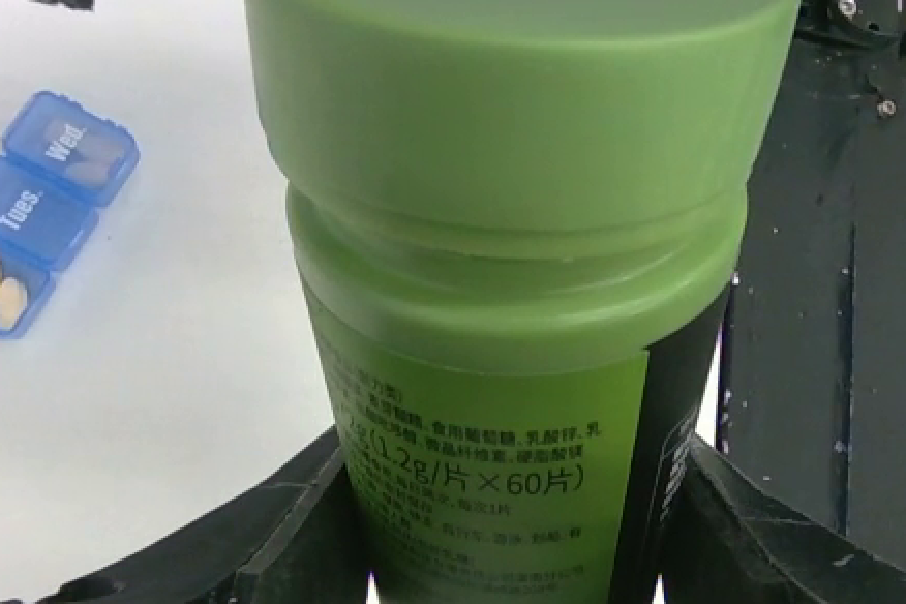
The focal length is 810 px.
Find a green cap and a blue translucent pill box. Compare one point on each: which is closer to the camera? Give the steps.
Green cap: pixel (509, 58), depth ≈ 5.4 cm
Blue translucent pill box: pixel (27, 214), depth ≈ 28.1 cm
Comparison: 5.4 < 28.1
Answer: green cap
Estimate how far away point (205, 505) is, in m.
0.302
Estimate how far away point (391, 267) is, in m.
0.070
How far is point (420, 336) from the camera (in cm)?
7.2
